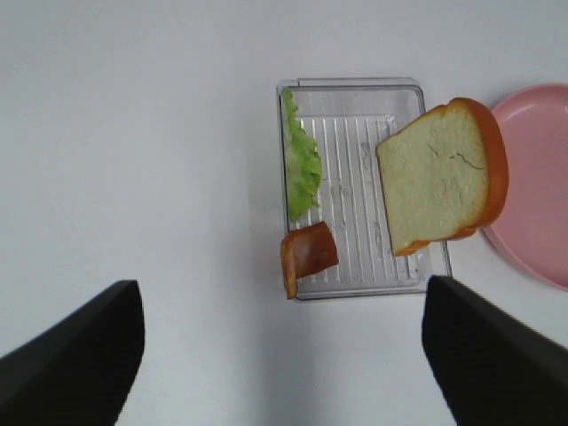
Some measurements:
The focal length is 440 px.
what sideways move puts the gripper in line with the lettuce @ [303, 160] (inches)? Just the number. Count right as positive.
0.8
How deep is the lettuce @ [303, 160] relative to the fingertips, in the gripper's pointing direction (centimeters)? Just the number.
22.2
